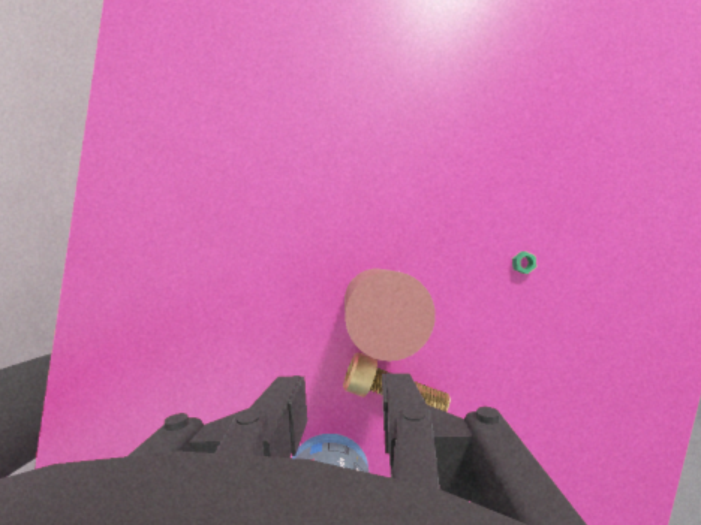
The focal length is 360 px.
**Distance, the surface at 9,323 to the cylinder @ 388,314?
A. 32.5 centimetres B. 53.9 centimetres C. 89.2 centimetres D. 147.8 centimetres**
B. 53.9 centimetres

**Between the nut @ 529,262 and the bolt @ 372,380, how far is it?
A. 16.0 centimetres B. 77.3 centimetres C. 7.3 centimetres D. 35.2 centimetres**
A. 16.0 centimetres

**How far away from the viewer does the cylinder @ 388,314 sit?
A. 7.7 centimetres B. 12.5 centimetres C. 20.1 centimetres D. 32.5 centimetres**
C. 20.1 centimetres

**What distance is the nut @ 529,262 from the camera at?
A. 28.8 centimetres B. 57.1 centimetres**
A. 28.8 centimetres

**Judge whether the bolt @ 372,380 lies more than 50 centimetres away from the camera.
A. No B. Yes**
A. No

**what's the real distance the surface at 608,331 to the surface at 484,261
A. 12.6 centimetres B. 56.3 centimetres C. 26.6 centimetres D. 119.3 centimetres**
A. 12.6 centimetres

**Give me the range from the camera to the surface at 484,261.
A. 29.0 centimetres B. 46.4 centimetres**
A. 29.0 centimetres

**Okay, the surface at 9,323 versus the surface at 608,331: which one's closer to the camera?
A. the surface at 608,331 B. the surface at 9,323**
A. the surface at 608,331

